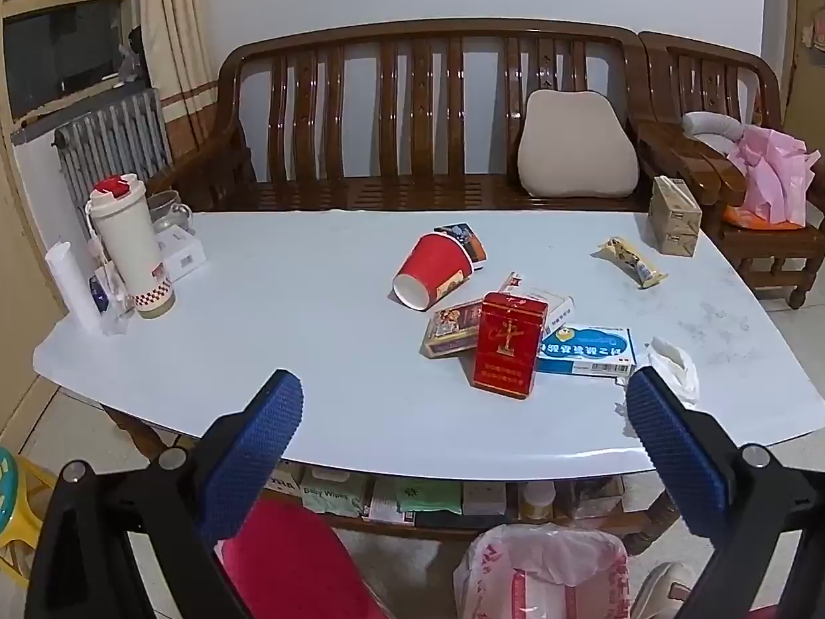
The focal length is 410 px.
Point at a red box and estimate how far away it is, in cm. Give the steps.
Location: (513, 321)
Edges: (478, 339), (537, 350)
Size in pixels = sqrt((537 - 478)^2 + (350 - 339)^2) = 60 px
Actual size ≈ 5.4 cm
Depth = focal length * actual size / size in pixels = 410 * 5.4 / 60 = 36.9 cm
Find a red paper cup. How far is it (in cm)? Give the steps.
Location: (436, 267)
Edges: (395, 293), (461, 246)
Size in pixels = sqrt((461 - 395)^2 + (293 - 246)^2) = 81 px
Actual size ≈ 9.9 cm
Depth = focal length * actual size / size in pixels = 410 * 9.9 / 81 = 50.1 cm
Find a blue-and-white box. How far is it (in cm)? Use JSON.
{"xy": [594, 351], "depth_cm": 38.0}
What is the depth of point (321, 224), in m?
0.675
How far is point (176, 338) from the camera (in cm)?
42.3
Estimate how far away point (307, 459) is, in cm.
30.8
